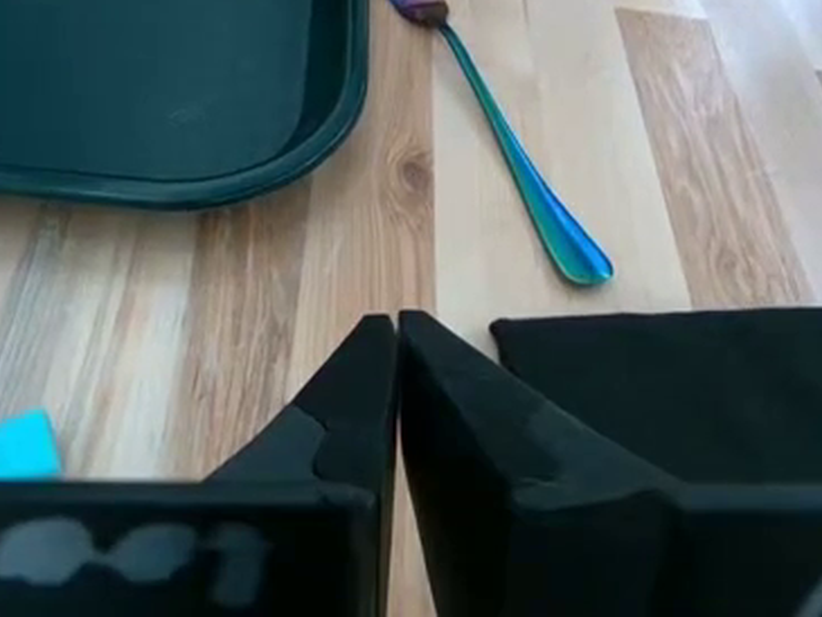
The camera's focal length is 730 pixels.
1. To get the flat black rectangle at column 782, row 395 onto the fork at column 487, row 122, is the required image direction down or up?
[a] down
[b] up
b
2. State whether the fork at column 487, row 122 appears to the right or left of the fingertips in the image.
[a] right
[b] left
a
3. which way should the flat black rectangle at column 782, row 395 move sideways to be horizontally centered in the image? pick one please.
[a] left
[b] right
a
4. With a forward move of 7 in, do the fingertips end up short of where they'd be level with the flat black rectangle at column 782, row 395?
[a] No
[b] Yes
a
